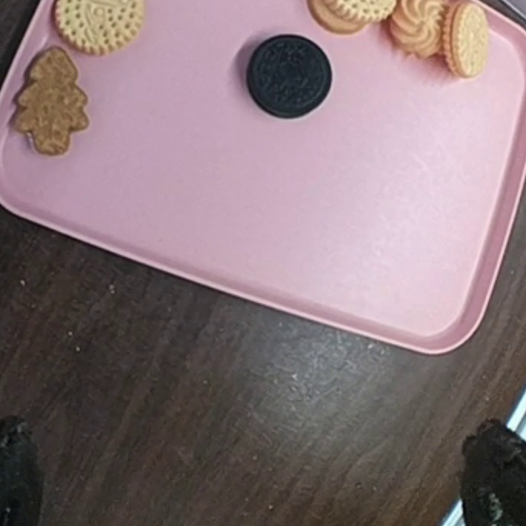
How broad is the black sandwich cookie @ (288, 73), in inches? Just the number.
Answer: 1.8
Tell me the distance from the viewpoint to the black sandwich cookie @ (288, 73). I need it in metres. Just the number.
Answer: 0.272
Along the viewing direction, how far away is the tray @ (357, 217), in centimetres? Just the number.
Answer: 28.9
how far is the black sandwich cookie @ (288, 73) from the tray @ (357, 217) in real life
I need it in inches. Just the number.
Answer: 3.5
